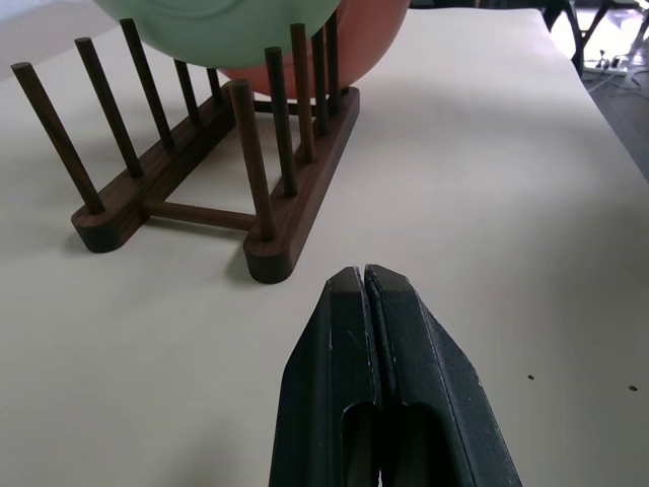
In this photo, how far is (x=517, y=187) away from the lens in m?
0.262

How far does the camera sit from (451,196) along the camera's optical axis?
25.4 centimetres

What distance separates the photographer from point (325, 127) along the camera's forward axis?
0.287 meters

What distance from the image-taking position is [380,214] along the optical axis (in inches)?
9.59

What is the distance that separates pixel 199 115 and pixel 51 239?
148mm

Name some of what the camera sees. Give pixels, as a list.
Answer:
- wooden dish rack (218, 168)

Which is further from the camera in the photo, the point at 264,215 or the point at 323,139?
the point at 323,139

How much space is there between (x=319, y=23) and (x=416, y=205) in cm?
12.0

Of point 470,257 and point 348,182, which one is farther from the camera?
point 348,182

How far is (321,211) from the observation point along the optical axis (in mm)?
248

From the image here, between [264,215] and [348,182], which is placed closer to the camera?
[264,215]

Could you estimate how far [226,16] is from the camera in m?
0.221

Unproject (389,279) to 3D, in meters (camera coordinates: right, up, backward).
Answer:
(0.014, -0.007, -0.084)

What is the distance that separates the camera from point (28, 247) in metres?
0.227

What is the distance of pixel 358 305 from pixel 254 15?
0.670 feet

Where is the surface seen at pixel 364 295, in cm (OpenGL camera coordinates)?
(0.8, -1.0, -8.0)

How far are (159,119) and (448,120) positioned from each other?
0.227 m

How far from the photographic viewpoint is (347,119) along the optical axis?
31.2 centimetres
